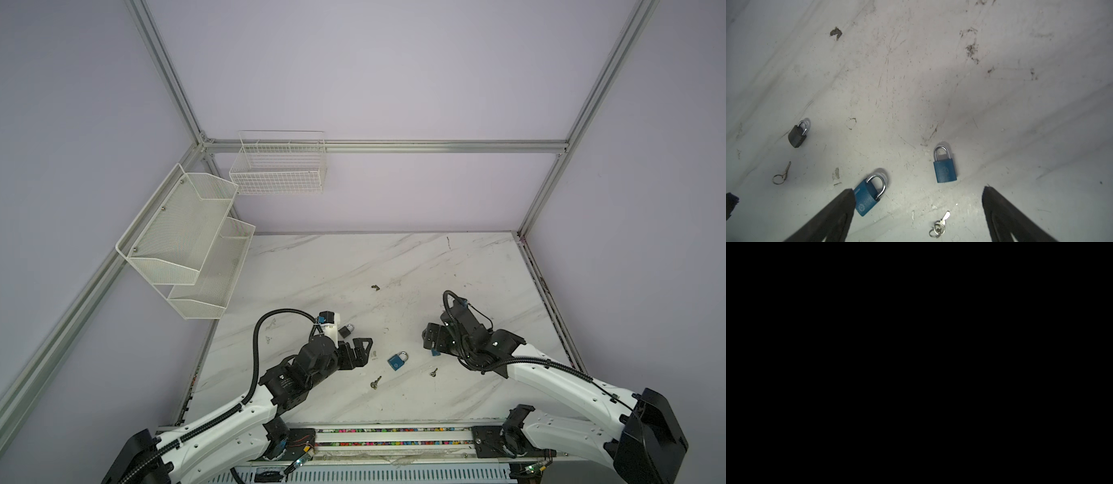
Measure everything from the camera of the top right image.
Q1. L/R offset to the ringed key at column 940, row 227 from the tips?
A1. 3.1 cm right.

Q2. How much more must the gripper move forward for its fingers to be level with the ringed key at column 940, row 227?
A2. Roughly 3.4 cm.

